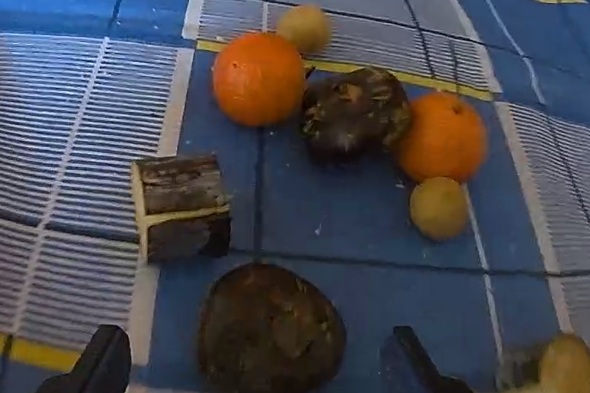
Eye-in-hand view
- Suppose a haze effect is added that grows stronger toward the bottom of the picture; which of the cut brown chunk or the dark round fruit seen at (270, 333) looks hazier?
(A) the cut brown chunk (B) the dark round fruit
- B
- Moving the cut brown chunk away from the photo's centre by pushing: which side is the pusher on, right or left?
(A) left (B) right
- B
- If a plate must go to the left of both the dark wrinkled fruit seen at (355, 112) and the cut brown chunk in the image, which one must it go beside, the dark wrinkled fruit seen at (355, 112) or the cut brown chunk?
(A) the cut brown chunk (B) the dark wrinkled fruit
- A
